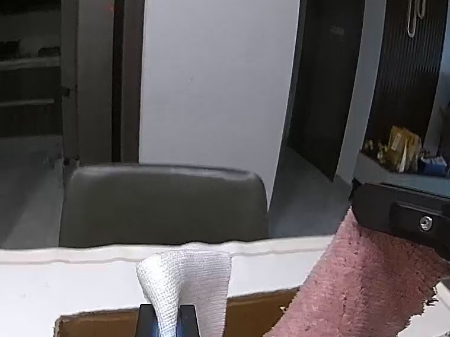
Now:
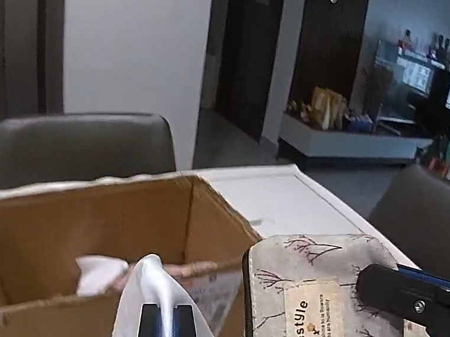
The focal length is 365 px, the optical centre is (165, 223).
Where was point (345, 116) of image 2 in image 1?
[421, 158]
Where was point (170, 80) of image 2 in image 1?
[252, 118]
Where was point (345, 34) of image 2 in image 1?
[422, 71]
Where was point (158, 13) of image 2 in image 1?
[241, 46]
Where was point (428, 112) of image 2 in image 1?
out of view
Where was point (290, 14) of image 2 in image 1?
[368, 48]
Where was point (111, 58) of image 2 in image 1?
[191, 91]
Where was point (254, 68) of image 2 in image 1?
[329, 102]
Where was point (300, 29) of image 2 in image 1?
[378, 65]
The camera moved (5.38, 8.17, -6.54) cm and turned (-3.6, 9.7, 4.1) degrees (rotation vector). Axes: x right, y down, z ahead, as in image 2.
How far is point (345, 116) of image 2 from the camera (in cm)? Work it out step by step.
In image 1: (421, 158)
Lens distortion: too large to triangulate
Estimated depth: about 245.0 cm
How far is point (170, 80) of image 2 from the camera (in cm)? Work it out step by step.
In image 1: (252, 118)
Lens distortion: too large to triangulate
Estimated depth: about 145.1 cm
